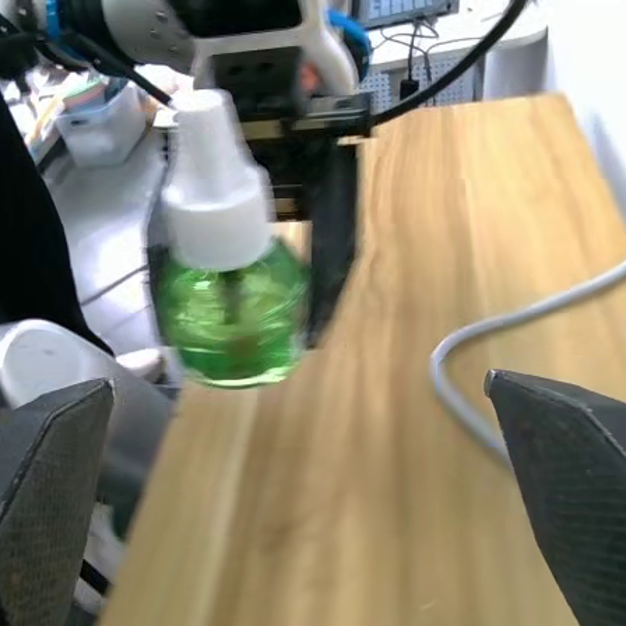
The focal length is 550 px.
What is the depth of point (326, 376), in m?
0.339
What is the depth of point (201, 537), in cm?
28.3
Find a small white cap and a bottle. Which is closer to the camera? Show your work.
Small white cap: pixel (215, 196), depth ≈ 12.9 cm
Bottle: pixel (234, 285), depth ≈ 14.9 cm
Compare the depths: 12.9 < 14.9
Answer: small white cap
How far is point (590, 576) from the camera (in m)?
0.073
